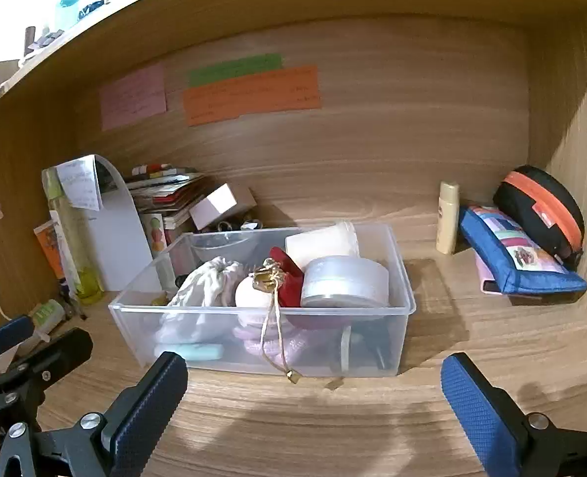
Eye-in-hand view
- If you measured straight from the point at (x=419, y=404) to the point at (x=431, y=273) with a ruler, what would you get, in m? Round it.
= 0.20
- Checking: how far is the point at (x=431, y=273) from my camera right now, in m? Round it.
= 0.36
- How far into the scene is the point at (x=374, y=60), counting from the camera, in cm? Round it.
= 36
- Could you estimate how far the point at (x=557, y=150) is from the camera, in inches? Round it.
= 11
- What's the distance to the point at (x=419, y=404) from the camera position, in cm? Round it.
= 19
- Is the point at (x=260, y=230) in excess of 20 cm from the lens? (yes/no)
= Yes.
